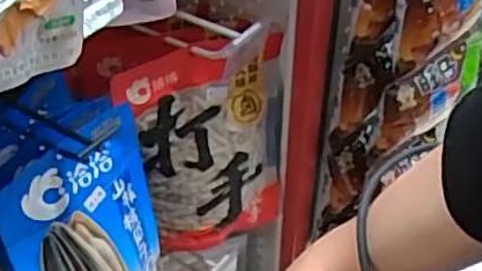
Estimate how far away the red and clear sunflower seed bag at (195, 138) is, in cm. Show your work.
Edges: (206, 24), (206, 248)
True span ≈ 23.5 cm
Span in pixels = 248 − 24 = 224 px
Focal length ≈ 680 px
Distance = focal length × true span / span in pixels = 680 × 23.5 / 224 = 71.3 cm
